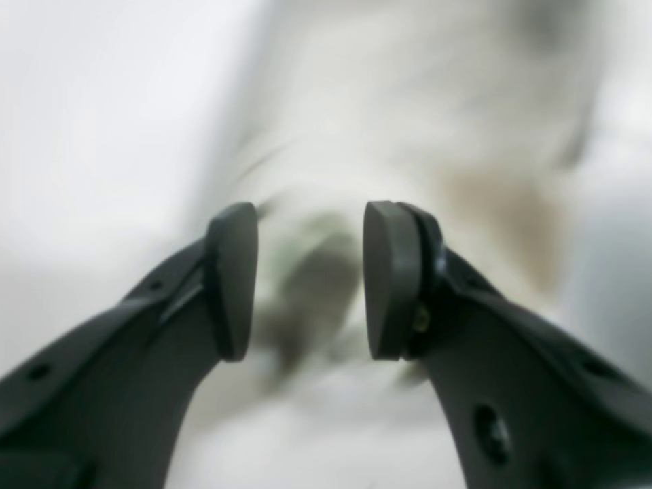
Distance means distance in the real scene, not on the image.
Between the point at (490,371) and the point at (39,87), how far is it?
approx 271 mm
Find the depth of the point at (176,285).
I'd say 82 mm.
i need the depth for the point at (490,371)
72 mm, roughly.
